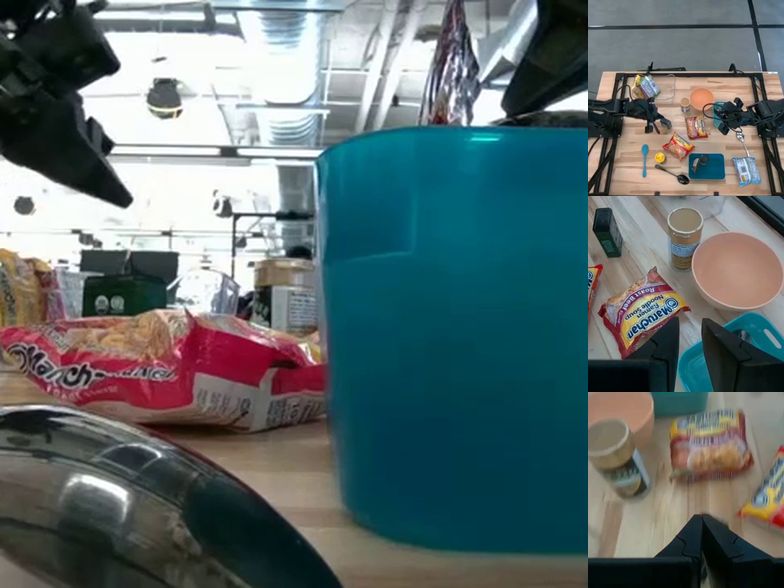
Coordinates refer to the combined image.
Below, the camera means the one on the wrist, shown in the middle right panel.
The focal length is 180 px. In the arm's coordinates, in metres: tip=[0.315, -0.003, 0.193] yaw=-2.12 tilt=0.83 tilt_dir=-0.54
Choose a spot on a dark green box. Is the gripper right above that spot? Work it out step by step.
Dark green box: at (607, 231)
Spot straight below the gripper: (683, 358)
Gap right in the image ≈ -0.132 m
Gap up in the image ≈ 0.212 m
Image right, in the arm's axes = (cos(yaw), sin(yaw)) = (cos(-2.12), sin(-2.12)) = (-0.522, -0.853)
Image up, in the arm's axes = (-sin(yaw), cos(yaw)) = (0.853, -0.522)
Move = gap right × image right + gap up × image up = -0.132 × (-0.522, -0.853) + 0.212 × (0.853, -0.522) = (0.250, 0.002) m
Goal = tip + move = (0.315, -0.003) + (0.250, 0.002) = (0.565, -0.001) m
Length of the move = √(0.250² + 0.002²) = 0.250 m
Lined up (within 0.02 m)? 0.250 ≥ 0.02, so no
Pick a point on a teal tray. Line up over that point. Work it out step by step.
Teal tray: at (756, 337)
Spot straight below the gripper: (683, 358)
Gap right in the image ≈ 0.124 m
Gap up in the image ≈ 0.037 m
Image right, in the arm's axes = (cos(yaw), sin(yaw)) = (cos(-2.12), sin(-2.12)) = (-0.522, -0.853)
Image up, in the arm's axes = (-sin(yaw), cos(yaw)) = (0.853, -0.522)
Move = gap right × image right + gap up × image up = 0.124 × (-0.522, -0.853) + 0.037 × (0.853, -0.522) = (-0.033, -0.125) m
Goal = tip + move = (0.315, -0.003) + (-0.033, -0.125) = (0.282, -0.128) m
Length of the move = √((-0.033)² + (-0.125)²) = 0.129 m
Lined up before the move (within 0.02 m)? 0.129 ≥ 0.02, so no
